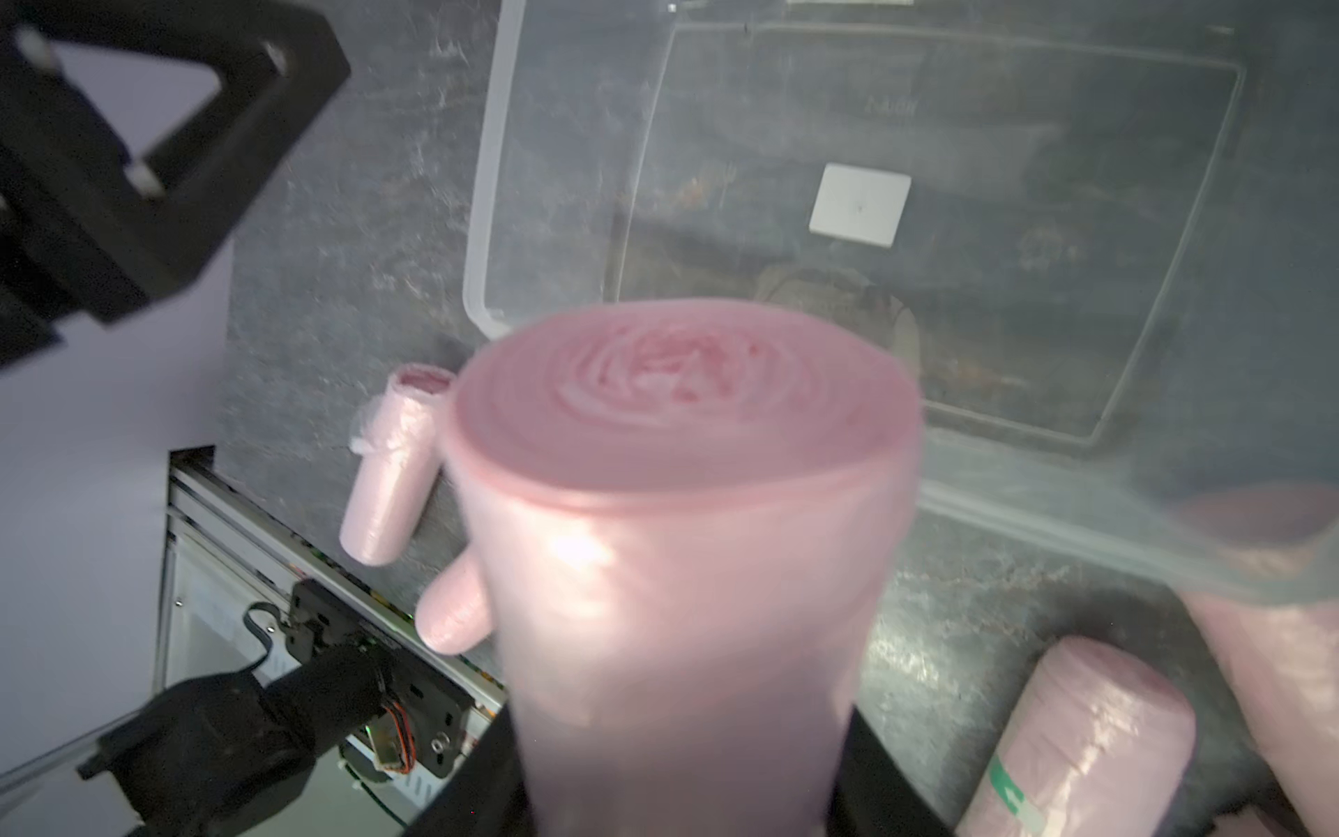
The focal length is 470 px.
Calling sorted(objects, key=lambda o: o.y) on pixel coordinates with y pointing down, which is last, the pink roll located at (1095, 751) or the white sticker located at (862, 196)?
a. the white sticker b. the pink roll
b
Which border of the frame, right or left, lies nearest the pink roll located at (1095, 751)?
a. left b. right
b
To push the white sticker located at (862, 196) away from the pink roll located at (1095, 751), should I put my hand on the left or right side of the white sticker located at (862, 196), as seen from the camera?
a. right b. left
a
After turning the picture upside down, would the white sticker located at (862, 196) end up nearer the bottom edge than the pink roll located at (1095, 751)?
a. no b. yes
b
